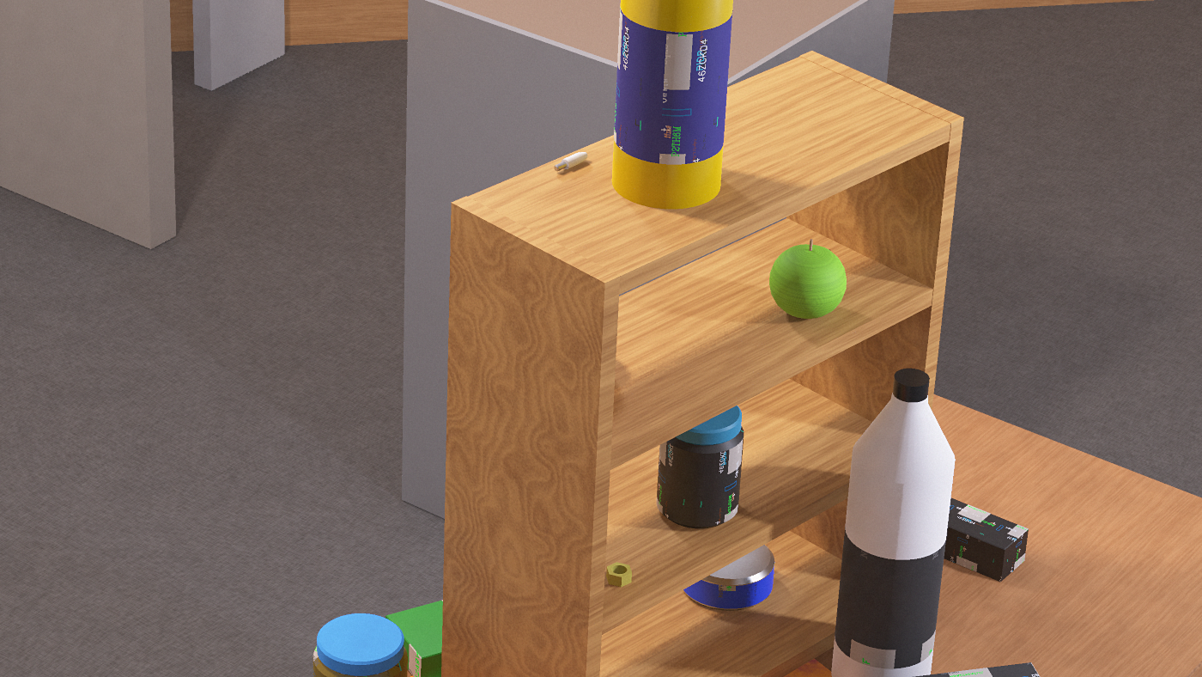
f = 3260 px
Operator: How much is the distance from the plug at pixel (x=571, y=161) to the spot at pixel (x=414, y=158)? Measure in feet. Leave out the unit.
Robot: 5.5
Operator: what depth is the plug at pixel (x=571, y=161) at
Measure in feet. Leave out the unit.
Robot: 8.7
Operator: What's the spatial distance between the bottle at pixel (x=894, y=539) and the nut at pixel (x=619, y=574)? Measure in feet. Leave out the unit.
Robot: 0.8
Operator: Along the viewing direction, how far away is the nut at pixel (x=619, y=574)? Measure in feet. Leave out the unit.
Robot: 8.9
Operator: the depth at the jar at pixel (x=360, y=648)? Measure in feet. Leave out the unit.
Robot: 8.9
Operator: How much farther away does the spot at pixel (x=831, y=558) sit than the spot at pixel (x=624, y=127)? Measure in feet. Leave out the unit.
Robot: 1.5
